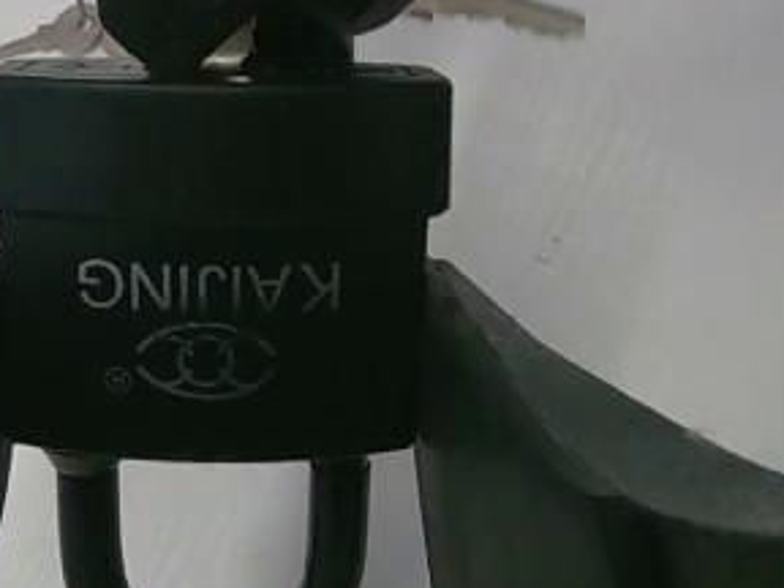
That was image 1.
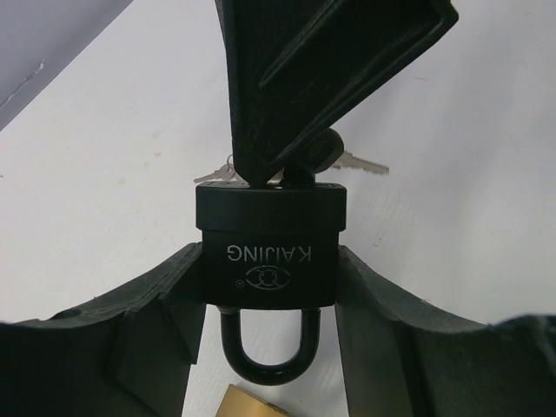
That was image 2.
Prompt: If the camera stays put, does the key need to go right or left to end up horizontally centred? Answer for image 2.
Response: left

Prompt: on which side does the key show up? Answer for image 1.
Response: right

